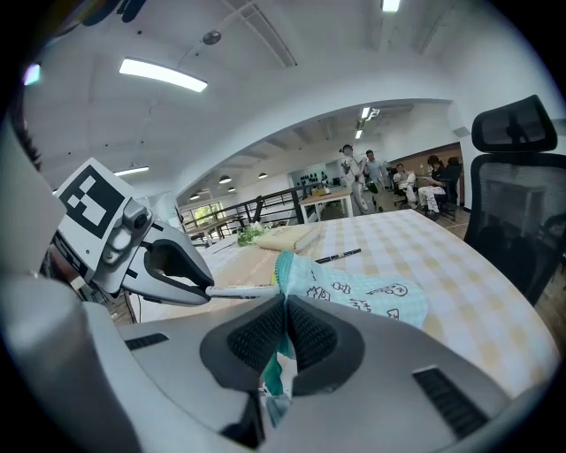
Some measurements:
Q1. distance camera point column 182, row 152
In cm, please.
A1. About 323.0 cm.

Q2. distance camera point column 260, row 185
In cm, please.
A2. About 497.8 cm.

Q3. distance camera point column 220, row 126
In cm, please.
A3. About 259.6 cm.

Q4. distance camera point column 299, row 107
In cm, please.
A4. About 197.7 cm.

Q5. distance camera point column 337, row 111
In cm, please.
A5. About 184.6 cm.

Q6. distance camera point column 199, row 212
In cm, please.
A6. About 489.3 cm.

